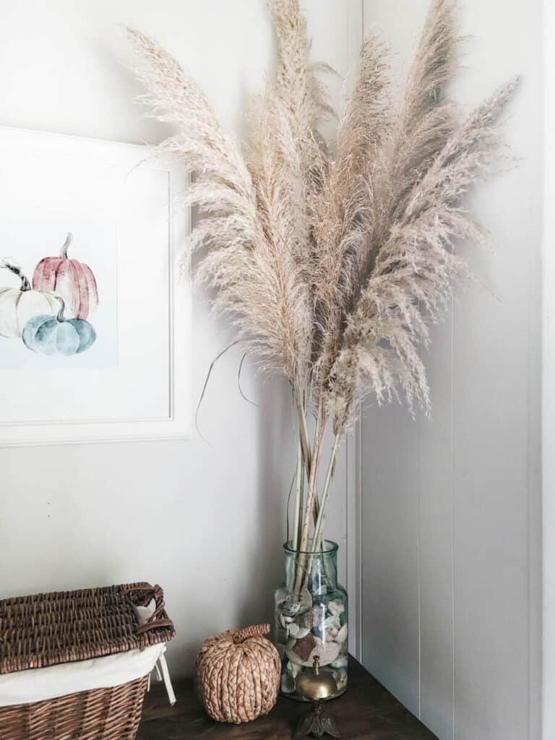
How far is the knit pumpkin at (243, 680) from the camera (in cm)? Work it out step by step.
Endpoints: (238, 629), (238, 724)
Real span ≈ 17.6 cm
Span in pixels = 724 - 629 = 95 px
Focal length ≈ 580 px
Distance from the camera = focal length × real span / span in pixels = 580 × 17.6 / 95 = 107.5 cm
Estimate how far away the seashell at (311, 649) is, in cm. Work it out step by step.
Endpoints: (287, 644), (335, 659)
Real span ≈ 9.9 cm
Span in pixels = √((335 - 287)² + (659 - 644)²) = 50 px
Distance from the camera = focal length × real span / span in pixels = 580 × 9.9 / 50 = 114.8 cm
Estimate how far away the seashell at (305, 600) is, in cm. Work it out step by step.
Endpoints: (305, 588), (305, 610)
Real span ≈ 4.4 cm
Span in pixels = 610 - 588 = 22 px
Distance from the camera = focal length × real span / span in pixels = 580 × 4.4 / 22 = 116.0 cm
